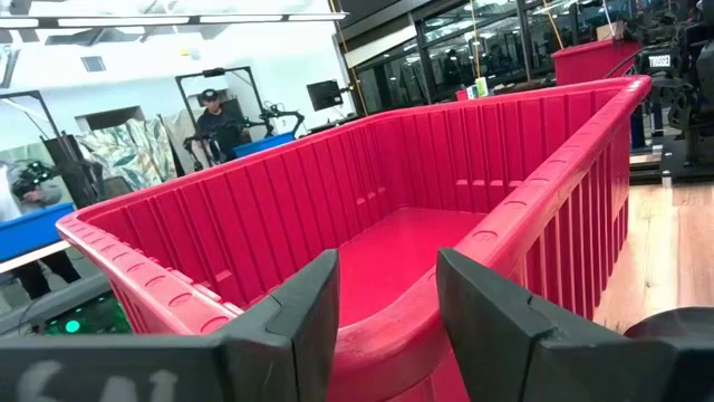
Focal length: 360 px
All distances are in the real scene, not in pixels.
What distance is there between the spot at pixel (x=358, y=338) and the spot at pixel (x=27, y=168)? 3.89 m.
Is the spot at pixel (x=27, y=168) nearer the camera than the spot at pixel (x=92, y=323), or is it the reverse? The spot at pixel (x=92, y=323).
Is the spot at pixel (x=358, y=338) nearer than 0.051 m to the camera or not? No.
Range to the spot at pixel (x=266, y=69)? 4.79 m.
For this image, determine the depth of the spot at pixel (x=272, y=66). 4.84 m.
Is the gap between the camera and the spot at pixel (x=158, y=98) smaller than 2 m? No.
In this picture, how far from the camera is the spot at pixel (x=302, y=44)? 5.02 m.
